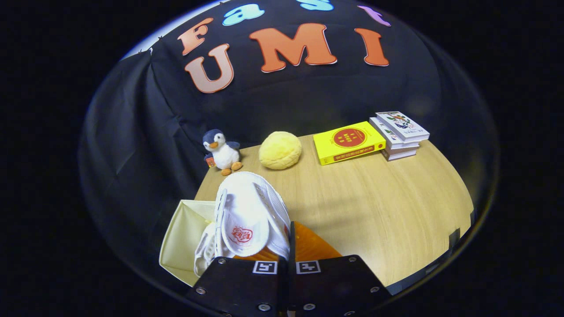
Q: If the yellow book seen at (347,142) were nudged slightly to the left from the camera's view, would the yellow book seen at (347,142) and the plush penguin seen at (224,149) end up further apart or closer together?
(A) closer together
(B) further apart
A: (A) closer together
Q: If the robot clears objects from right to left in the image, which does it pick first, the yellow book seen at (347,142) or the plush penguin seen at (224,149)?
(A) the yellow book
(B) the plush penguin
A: (A) the yellow book
